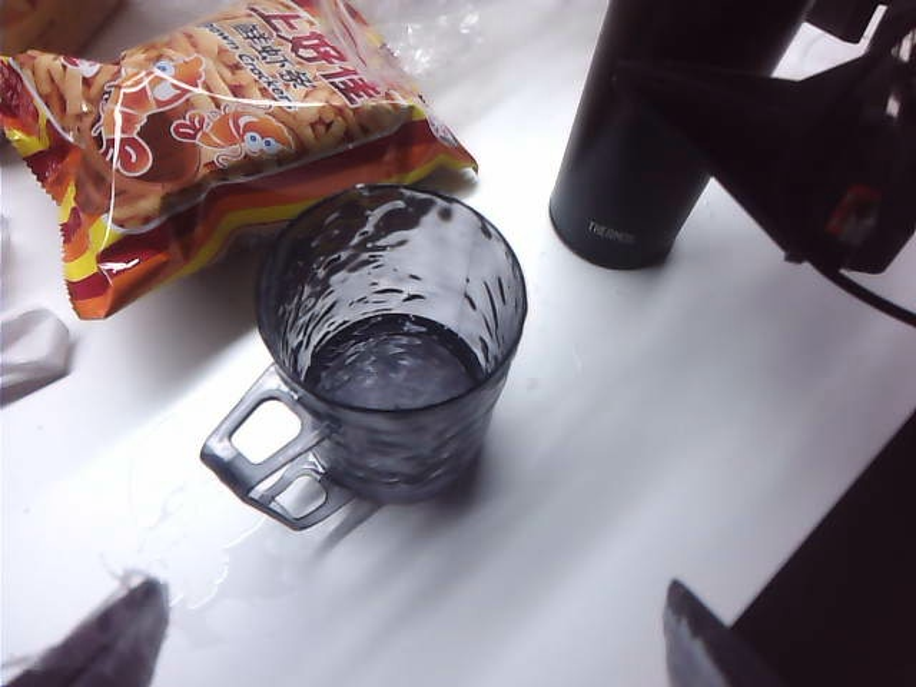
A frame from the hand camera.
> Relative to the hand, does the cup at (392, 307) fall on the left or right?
left
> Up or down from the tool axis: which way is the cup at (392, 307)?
down
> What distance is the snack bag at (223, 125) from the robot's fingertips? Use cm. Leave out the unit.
21.1
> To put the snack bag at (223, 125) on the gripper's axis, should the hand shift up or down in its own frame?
up
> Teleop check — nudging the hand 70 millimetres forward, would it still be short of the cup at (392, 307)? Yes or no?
Yes.
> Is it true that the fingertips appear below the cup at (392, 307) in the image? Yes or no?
Yes.
